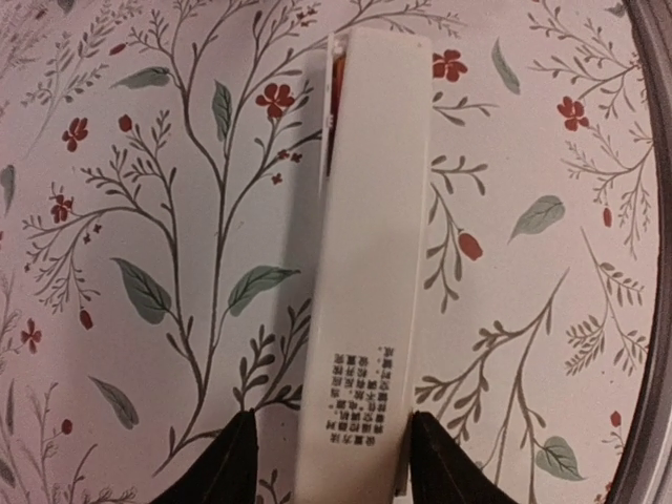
### Please tell me the depth of the spot at [396, 29] as seen from the camera. (in centimeters)
13.7 cm or so.

### Measure how far the spot at [628, 394] and the spot at [20, 285] are from each other. (in centimeters)
27.3 cm

### What distance separates the spot at [526, 480] from the camera? (in centimeters)
10.5 cm from the camera.

### Estimate the camera's range to the spot at [447, 386]. (in centimeters)
Somewhere near 11.2 cm.

### What's the extra depth of the spot at [229, 27] beyond the spot at [147, 464]? (in centimeters)
3.0 cm farther.

### How far is the spot at [396, 29] away from the spot at [229, 27]? (in centimeters)
roughly 7.5 cm

### Distance of the spot at [147, 464] relative to the spot at [447, 386]? (in centimeters)
Just about 11.6 cm.

